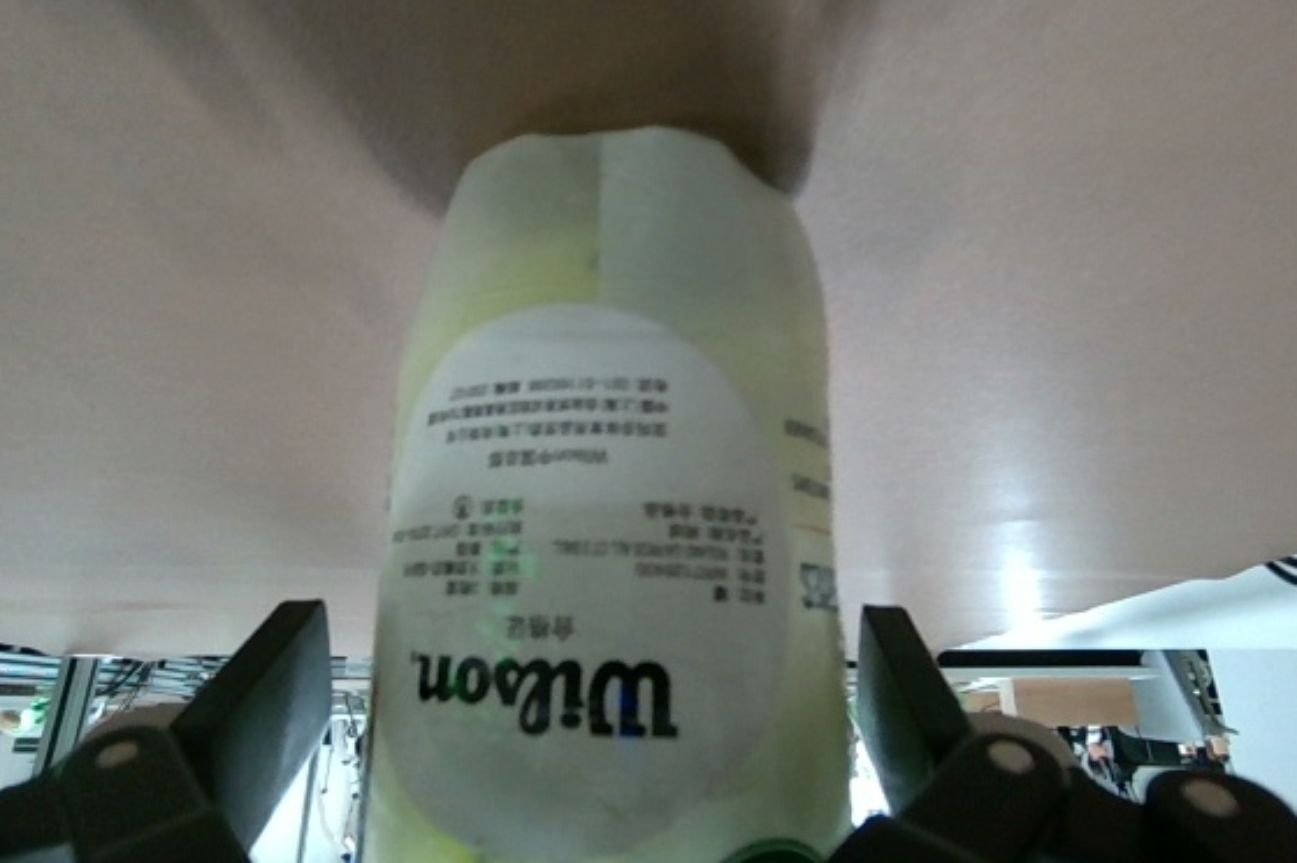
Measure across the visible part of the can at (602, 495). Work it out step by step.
Physical size ≈ 6.5 cm
Endpoints: (390, 495), (829, 495)
Size in pixels = 829 - 390 = 439 px
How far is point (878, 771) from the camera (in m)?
0.136
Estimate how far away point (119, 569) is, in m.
0.563
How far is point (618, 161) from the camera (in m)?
0.144
